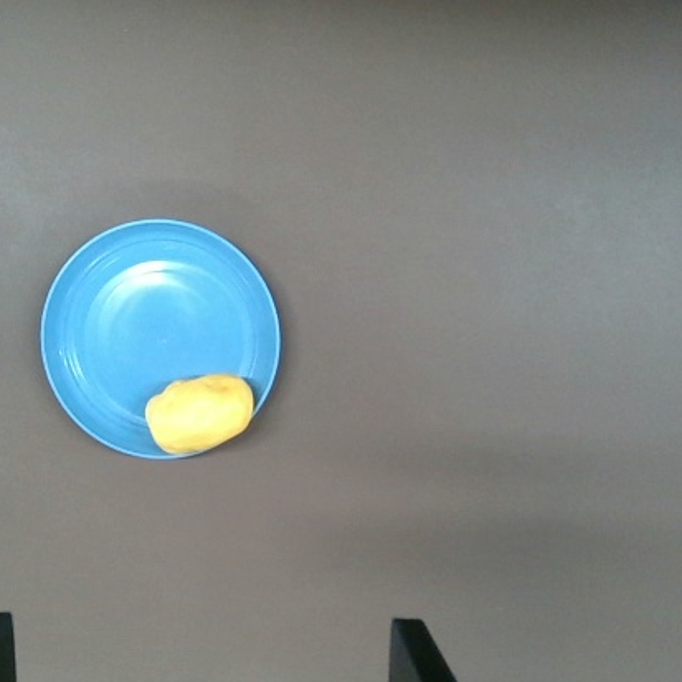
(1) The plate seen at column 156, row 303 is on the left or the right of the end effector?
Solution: left
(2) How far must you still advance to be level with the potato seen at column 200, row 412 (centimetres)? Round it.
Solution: around 35 cm
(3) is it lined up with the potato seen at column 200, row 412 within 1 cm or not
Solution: no
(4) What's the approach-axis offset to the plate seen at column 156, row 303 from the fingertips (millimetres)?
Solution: around 400 mm
